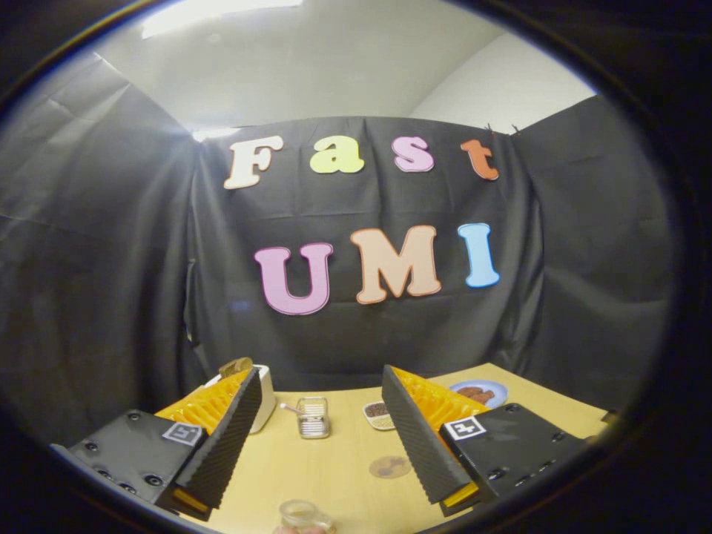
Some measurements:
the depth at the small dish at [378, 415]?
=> approximately 19.9 in
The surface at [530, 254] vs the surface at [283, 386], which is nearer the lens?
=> the surface at [283, 386]
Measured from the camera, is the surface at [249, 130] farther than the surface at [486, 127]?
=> no
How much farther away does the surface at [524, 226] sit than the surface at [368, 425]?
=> approximately 21.5 in
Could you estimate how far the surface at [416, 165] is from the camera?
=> approximately 39.2 in
